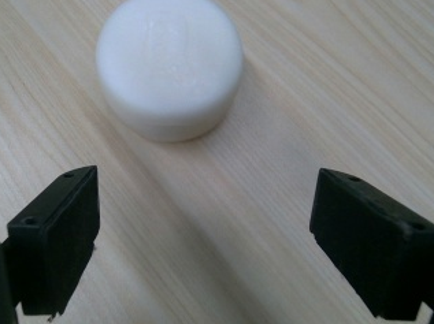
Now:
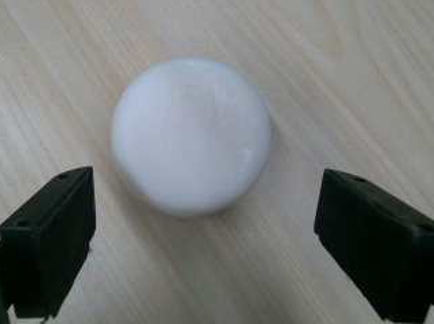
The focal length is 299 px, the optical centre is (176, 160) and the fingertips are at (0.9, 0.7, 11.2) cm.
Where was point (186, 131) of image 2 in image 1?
[163, 49]
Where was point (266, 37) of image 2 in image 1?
out of view
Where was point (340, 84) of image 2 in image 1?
[305, 23]
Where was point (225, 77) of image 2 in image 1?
[194, 3]
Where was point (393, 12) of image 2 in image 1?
out of view
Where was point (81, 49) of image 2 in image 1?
[65, 13]
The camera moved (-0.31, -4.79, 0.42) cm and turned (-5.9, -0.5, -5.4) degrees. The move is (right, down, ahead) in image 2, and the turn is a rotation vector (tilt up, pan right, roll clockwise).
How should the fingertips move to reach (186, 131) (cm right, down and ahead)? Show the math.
In image 1: (163, 49)
Lens distortion: small
Corrected for the turn = (163, 49) rotated by (5.9, 0.5, 5.4) degrees = (178, 12)
Shift in y = 12 − 131 = -119 px
Pixels from centre = 12 − 160 = -148 px
Depth = (focal length × move down − pixels from centre × move ahead) ÷ shift = (299 × (-4.79) − (-148) × 0.42) ÷ (-119) = (-1432.21 − (-62.16)) ÷ (-119) = -1370.05 ÷ (-119) = 11.5 cm
Right of the camera = (x − centre x) × depth ÷ focal length = (186 − 176) × 11.5 ÷ 299 = 0.4 cm
Down from the camera = (y − centre y) × depth ÷ focal length = (131 − 160) × 11.5 ÷ 299 = -1.1 cm
From the fingertips = (right, down, depth) − fingertips = (0.4, -1.1, 11.5) − (0.9, 0.7, 11.2) = (-0.5, -1.8, 0.3) cm
If I closed now, would that point be between the fingertips? maybe
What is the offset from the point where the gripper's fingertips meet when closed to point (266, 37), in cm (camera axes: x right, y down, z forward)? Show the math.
In image 1: out of view, so can't triangulate
Depth by eye ≈ 15.7 cm
Right of the camera = (x − centre x) × depth ÷ focal length = (266 − 176) × 15.7 ÷ 299 = 4.7 cm
Down from the camera = (y − centre y) × depth ÷ focal length = (37 − 160) × 15.7 ÷ 299 = -6.5 cm
From the fingertips = (right, down, depth) − fingertips = (4.7, -6.5, 15.7) − (0.9, 0.7, 11.2) = (3.8, -7.2, 4.5) cm
If I closed now, would that point be between the fingertips? no
